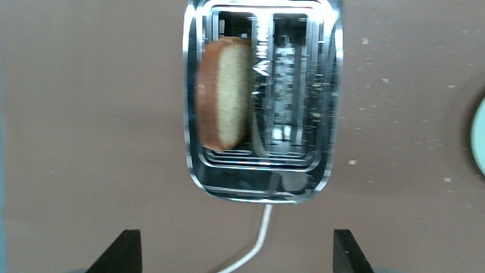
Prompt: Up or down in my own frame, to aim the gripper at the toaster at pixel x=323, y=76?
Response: up

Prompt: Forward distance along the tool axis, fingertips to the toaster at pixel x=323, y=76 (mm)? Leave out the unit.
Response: 155

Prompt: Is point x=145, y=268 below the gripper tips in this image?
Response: yes

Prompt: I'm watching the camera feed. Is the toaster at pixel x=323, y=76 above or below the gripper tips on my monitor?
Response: above

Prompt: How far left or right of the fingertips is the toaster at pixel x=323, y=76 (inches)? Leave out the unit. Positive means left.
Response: -2.8

